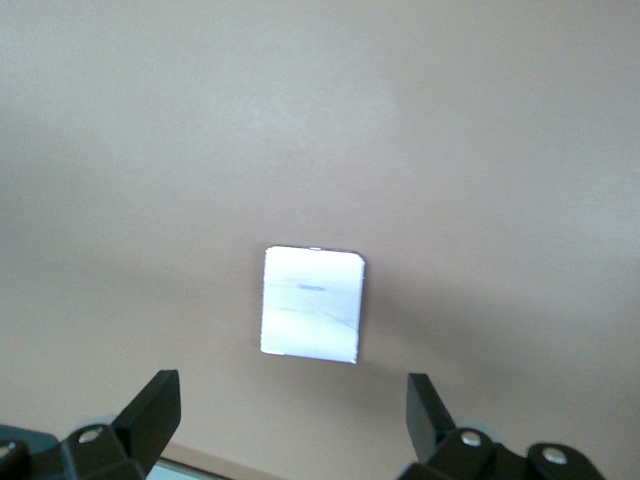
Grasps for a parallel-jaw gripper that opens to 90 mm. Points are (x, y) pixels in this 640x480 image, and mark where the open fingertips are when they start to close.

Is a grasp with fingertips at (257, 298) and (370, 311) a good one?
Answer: Yes

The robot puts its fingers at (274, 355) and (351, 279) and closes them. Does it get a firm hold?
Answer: No

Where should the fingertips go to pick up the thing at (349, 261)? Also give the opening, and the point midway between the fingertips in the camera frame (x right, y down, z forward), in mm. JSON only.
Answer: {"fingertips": [[256, 296], [371, 305]], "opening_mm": 90, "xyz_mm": [-7, 46, 302]}

